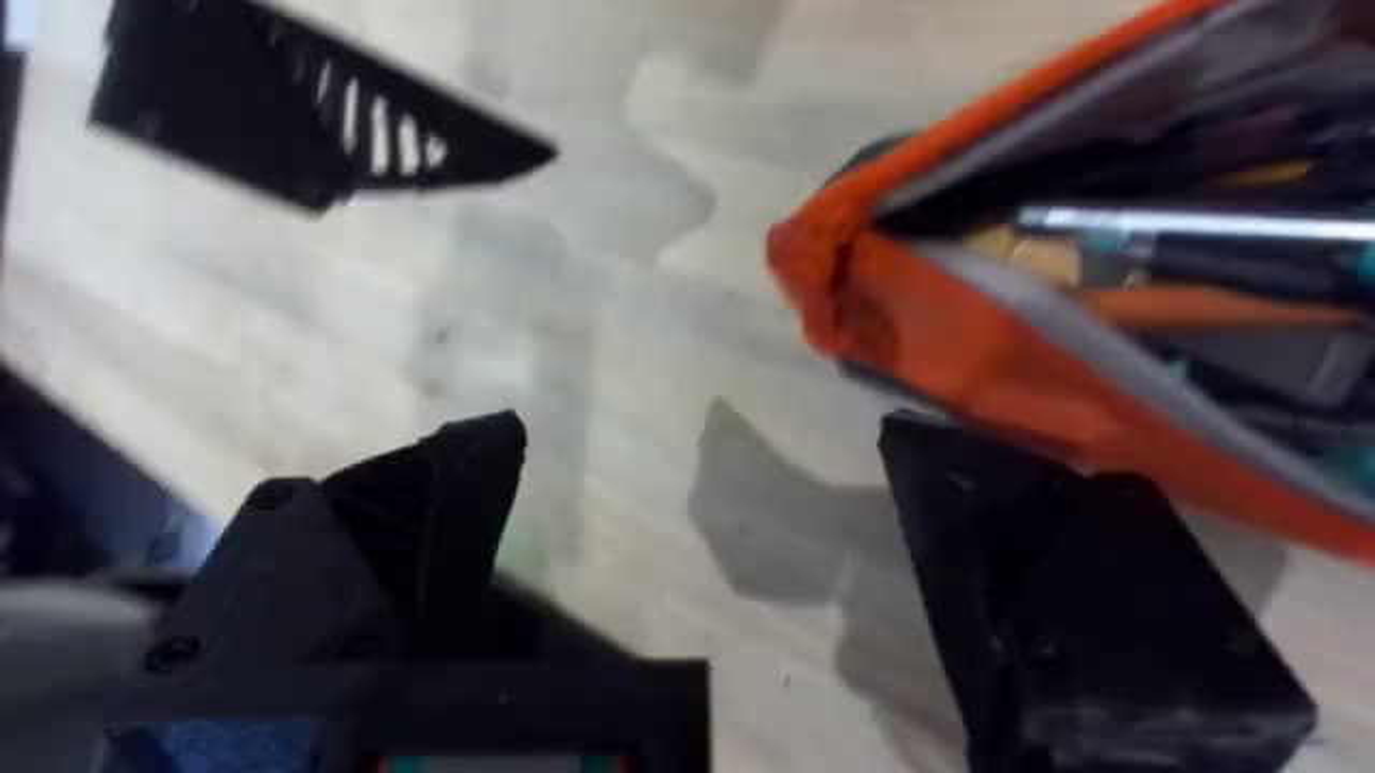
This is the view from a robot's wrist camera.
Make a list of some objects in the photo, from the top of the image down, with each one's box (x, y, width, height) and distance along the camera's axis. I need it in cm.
orange pencil case: [767, 0, 608, 560]; 17.2 cm
silver pen: [1016, 204, 359, 39]; 18.4 cm

